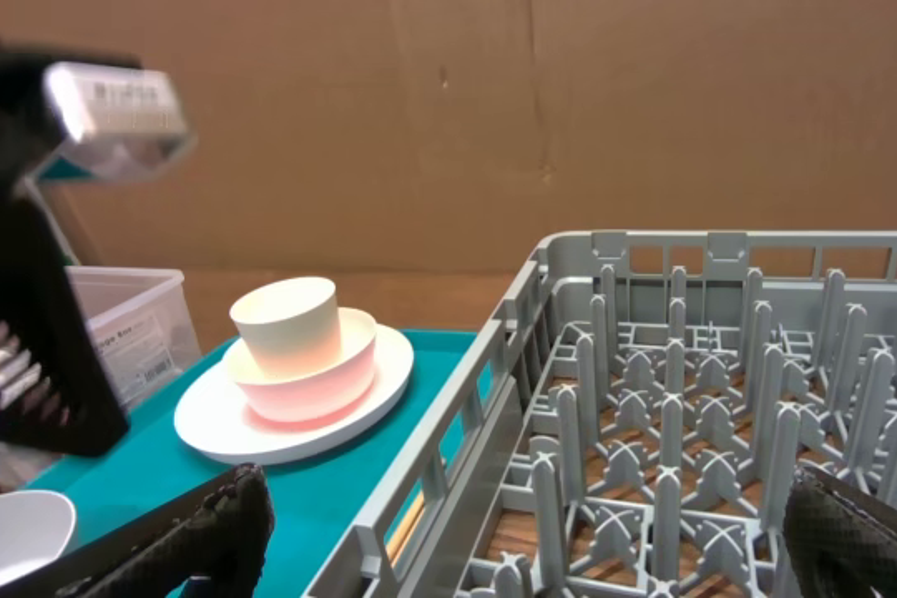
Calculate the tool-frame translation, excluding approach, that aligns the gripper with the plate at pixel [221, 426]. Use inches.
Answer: 9.0 in left and 7.2 in down
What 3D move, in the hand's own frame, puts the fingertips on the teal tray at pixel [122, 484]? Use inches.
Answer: 11.2 in left, 8.1 in down and 8.4 in forward
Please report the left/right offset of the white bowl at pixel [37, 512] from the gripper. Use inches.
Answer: 10.9 in left
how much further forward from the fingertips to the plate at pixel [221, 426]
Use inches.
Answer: About 9.9 in
